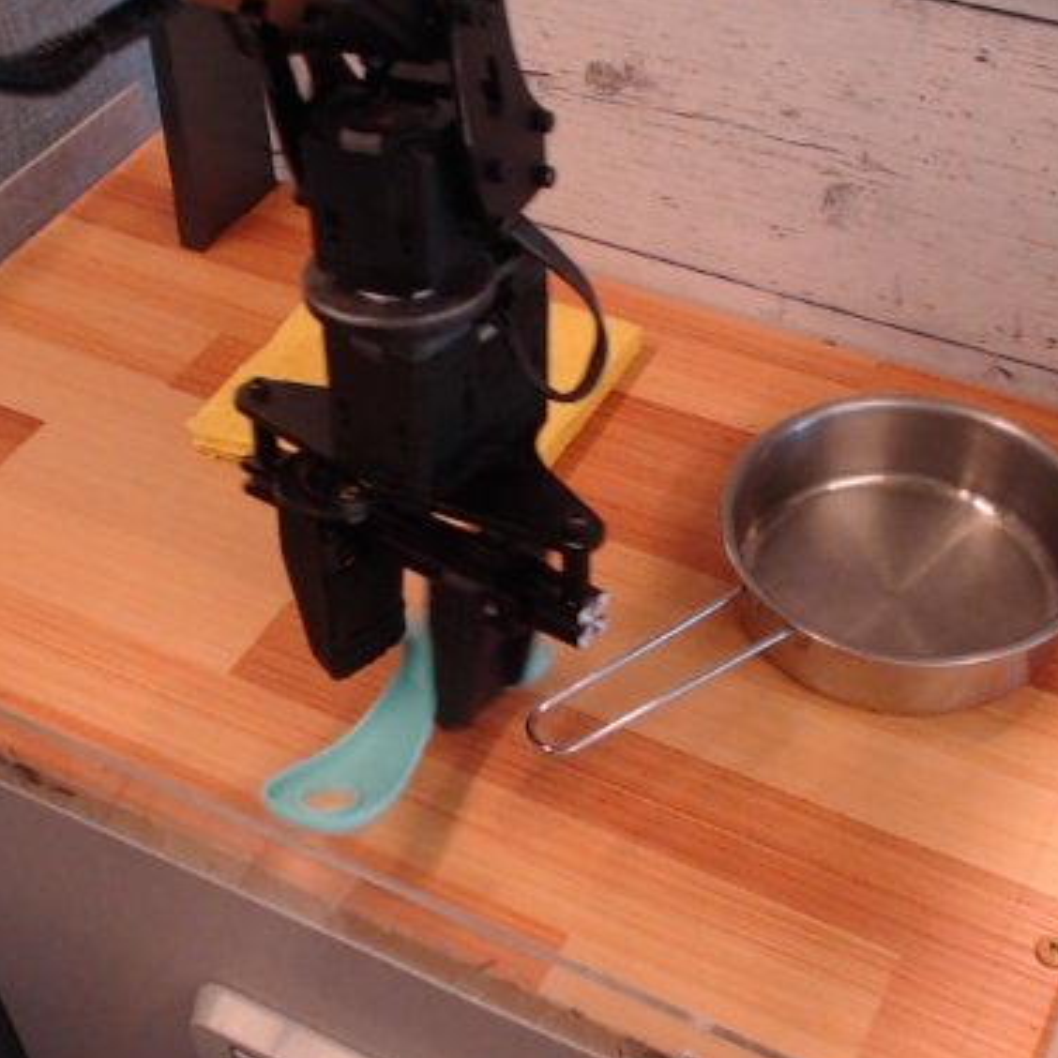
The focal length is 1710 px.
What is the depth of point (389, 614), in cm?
43.0
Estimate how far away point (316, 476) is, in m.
0.397
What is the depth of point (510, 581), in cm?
37.3
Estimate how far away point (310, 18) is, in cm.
29.4
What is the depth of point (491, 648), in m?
0.377
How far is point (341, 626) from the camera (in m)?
0.414
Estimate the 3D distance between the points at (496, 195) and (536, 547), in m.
0.079
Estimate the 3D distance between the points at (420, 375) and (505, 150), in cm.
4.8
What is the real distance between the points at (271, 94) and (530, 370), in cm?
8.6
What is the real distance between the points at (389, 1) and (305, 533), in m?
0.141
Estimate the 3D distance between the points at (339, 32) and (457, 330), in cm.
7.3
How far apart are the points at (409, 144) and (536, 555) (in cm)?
9.8
